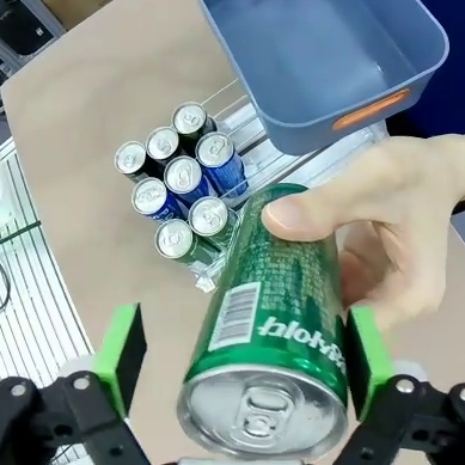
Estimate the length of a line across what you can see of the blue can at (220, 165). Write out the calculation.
True span ≈ 5.5 cm
Edge pixels: (205, 174), (239, 156)
Apparent span = sqrt((239 - 205)^2 + (174 - 156)^2) = 38 px
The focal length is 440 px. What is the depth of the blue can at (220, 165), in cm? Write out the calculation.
Distance = focal length * true span / apparent span = 440 * 5.5 / 38 = 63.7 cm
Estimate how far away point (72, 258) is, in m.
0.820
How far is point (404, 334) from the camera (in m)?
0.566
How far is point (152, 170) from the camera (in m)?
0.686
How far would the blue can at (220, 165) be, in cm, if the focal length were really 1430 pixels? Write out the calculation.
Distance = focal length * true span / apparent span = 1430 * 5.5 / 38 = 207.0 cm
